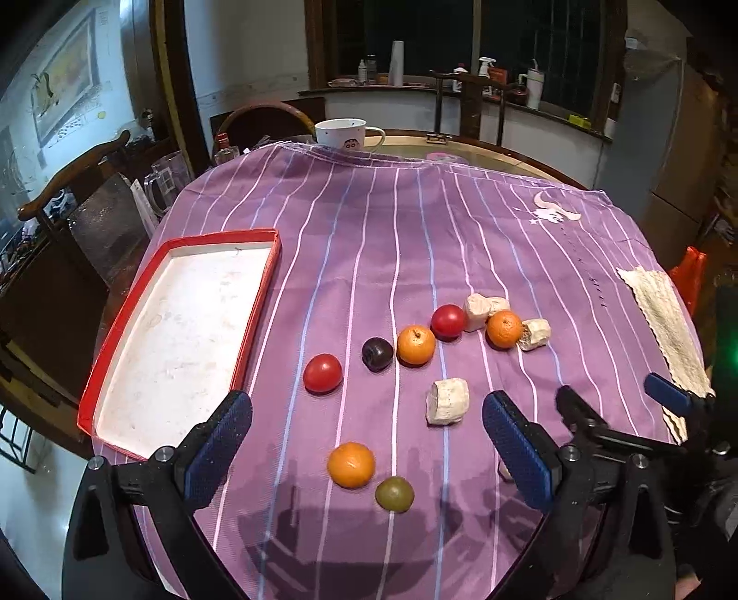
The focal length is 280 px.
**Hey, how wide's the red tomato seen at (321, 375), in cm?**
3.1 centimetres

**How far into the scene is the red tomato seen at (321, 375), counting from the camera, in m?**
0.220 metres

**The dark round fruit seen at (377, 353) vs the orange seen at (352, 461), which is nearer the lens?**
The orange

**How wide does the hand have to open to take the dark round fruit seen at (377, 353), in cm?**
2.8 centimetres

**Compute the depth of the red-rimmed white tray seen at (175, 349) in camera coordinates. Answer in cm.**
25.8 centimetres

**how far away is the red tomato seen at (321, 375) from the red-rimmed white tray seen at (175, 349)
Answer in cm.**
17.9 centimetres

